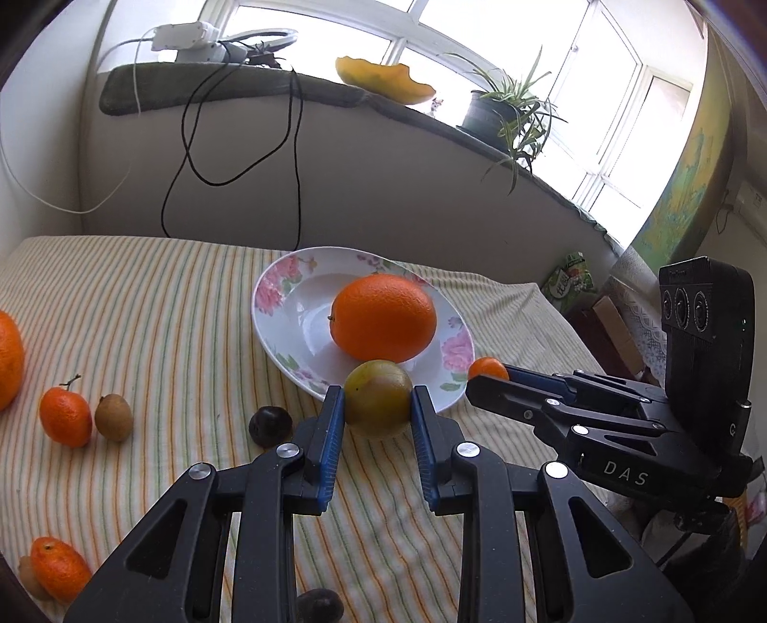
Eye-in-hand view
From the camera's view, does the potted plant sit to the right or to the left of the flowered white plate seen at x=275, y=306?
right
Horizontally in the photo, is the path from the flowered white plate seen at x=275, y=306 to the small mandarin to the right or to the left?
right
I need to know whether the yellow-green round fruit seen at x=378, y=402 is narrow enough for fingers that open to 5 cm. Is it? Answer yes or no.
Yes.
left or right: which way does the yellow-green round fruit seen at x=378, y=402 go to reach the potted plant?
right
